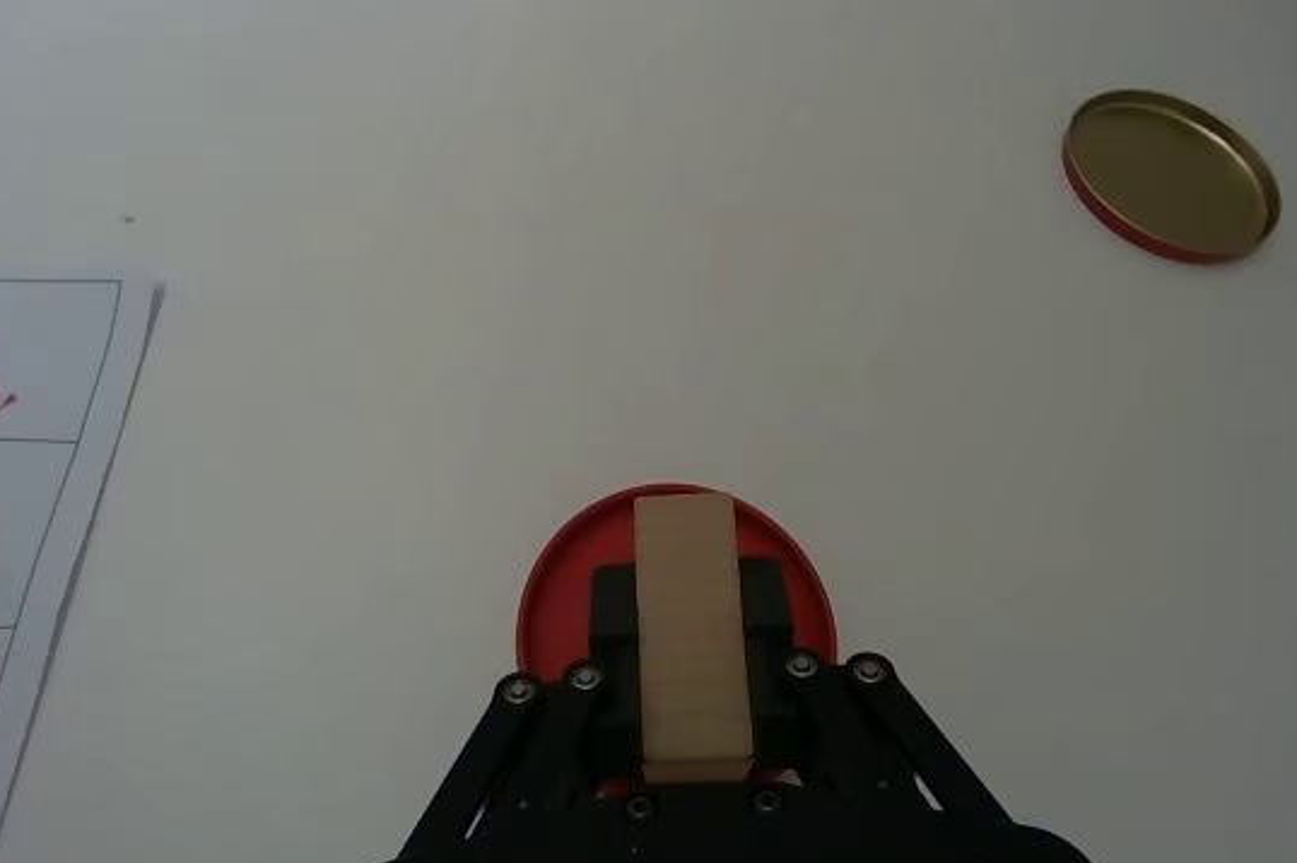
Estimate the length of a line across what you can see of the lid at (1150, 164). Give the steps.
Physical size ≈ 6.9 cm
Endpoints: (1073, 113), (1264, 240)
Size in the image = √((1264 − 1073)² + (240 − 113)²) = 229 px
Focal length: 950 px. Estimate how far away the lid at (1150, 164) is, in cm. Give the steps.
Depth = focal length × physical size ÷ size in the image = 950 × 6.9 ÷ 229 = 28.6 cm
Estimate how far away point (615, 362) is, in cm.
23.7
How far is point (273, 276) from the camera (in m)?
0.234
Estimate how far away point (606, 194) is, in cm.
26.0
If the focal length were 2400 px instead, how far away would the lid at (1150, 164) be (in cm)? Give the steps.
Depth = focal length × physical size ÷ size in the image = 2400 × 6.9 ÷ 229 = 72.3 cm
